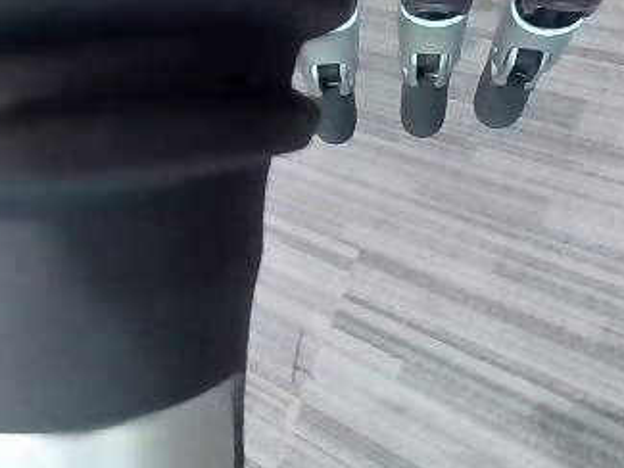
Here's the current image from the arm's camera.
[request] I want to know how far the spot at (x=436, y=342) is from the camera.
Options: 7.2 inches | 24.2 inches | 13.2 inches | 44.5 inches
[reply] 24.2 inches
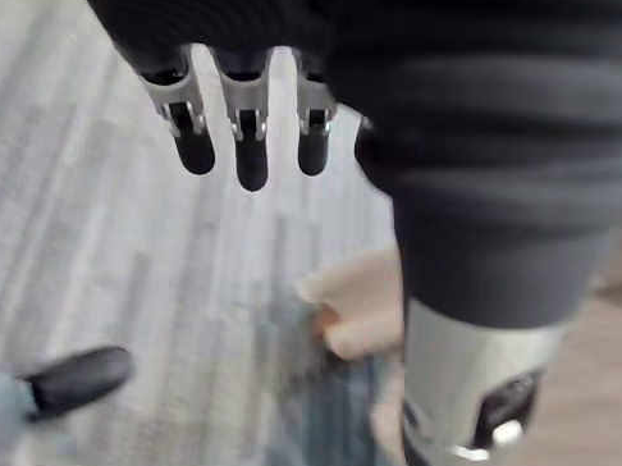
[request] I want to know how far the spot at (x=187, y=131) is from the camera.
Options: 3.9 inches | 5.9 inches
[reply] 5.9 inches
